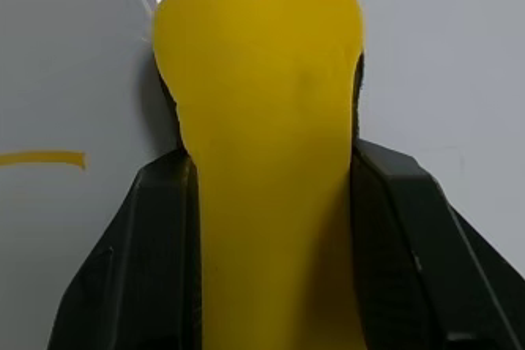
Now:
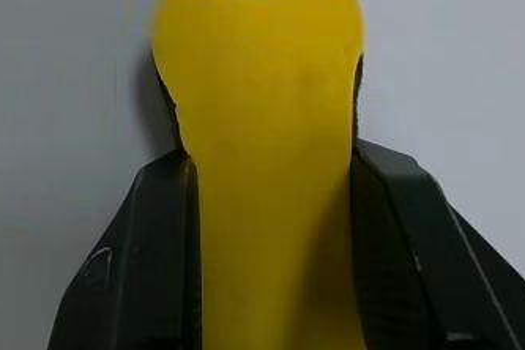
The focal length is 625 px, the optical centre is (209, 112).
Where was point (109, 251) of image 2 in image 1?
on the gripper
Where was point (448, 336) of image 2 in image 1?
on the gripper
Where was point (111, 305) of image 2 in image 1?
on the gripper
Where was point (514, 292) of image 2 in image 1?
on the gripper
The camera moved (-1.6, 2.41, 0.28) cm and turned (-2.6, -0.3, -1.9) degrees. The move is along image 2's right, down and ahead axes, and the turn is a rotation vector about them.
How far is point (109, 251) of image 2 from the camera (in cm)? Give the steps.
Match in image 1: it moves with the camera, so can't triangulate
Depth by eye ≈ 7.1 cm
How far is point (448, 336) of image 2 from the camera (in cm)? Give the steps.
Match in image 1: it moves with the camera, so can't triangulate
Depth by eye ≈ 6.1 cm
